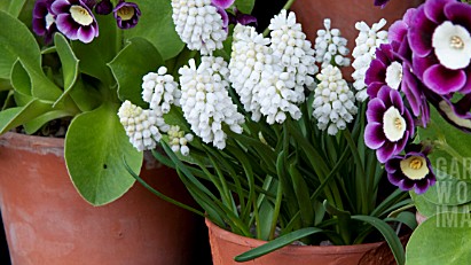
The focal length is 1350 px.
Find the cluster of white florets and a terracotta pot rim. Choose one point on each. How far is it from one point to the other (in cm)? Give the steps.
Cluster of white florets: at (209, 101), depth ≈ 63.1 cm
Terracotta pot rim: at (292, 248), depth ≈ 67.0 cm
Offset in the image plane ≈ 8.3 cm
Depth offset = 67.0 − 63.1 = 3.9 cm
Distance = √(offset in the image plane² + depth offset²) = √(8.3² + 3.9²) = 9.2 cm
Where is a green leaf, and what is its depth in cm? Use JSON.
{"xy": [100, 155], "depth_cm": 77.3}
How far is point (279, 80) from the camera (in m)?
0.632
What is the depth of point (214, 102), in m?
0.633
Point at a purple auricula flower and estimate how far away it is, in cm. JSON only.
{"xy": [450, 45], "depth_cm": 53.6}
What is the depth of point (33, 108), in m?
0.795
